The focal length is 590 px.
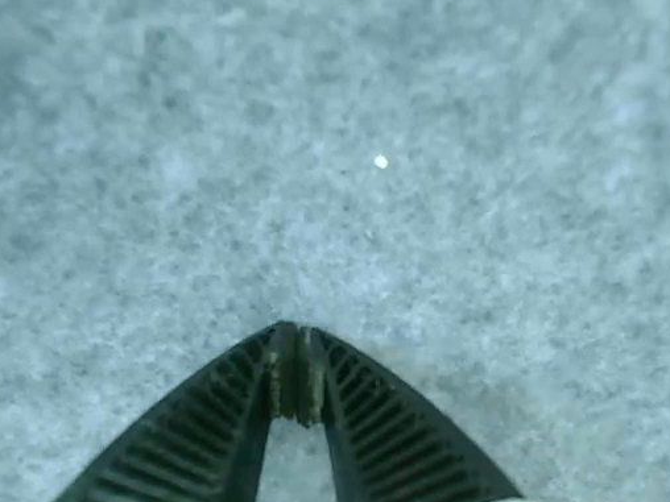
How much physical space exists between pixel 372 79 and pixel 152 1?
0.125 ft

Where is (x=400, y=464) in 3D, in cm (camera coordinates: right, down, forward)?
(0.9, 3.1, 8.7)

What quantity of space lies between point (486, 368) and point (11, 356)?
0.095m

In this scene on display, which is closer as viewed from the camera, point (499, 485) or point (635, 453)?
point (499, 485)

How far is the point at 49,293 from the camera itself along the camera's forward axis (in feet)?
0.384

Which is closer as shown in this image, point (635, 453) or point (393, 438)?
point (393, 438)

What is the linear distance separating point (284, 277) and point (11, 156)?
53mm

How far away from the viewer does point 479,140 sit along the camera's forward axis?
102 mm

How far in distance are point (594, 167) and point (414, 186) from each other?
3.2 centimetres

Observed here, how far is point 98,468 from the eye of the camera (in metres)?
0.084

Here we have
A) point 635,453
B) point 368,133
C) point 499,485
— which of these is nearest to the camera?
point 499,485

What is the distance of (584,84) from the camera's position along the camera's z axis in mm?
99

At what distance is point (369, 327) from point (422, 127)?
0.040m

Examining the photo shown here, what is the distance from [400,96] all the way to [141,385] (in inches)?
3.03

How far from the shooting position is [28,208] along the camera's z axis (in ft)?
0.364

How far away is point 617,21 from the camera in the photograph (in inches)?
3.73

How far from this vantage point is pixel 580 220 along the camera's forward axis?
0.355 ft

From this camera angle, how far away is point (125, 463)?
84 mm

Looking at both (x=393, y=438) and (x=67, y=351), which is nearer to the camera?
(x=393, y=438)

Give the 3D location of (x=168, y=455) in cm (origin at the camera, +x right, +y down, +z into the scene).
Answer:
(-2.4, 2.9, 8.6)

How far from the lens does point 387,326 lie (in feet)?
0.382

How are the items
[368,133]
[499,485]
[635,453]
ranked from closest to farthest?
1. [499,485]
2. [368,133]
3. [635,453]

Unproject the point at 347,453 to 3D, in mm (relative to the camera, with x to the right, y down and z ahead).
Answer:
(2, 30, 89)
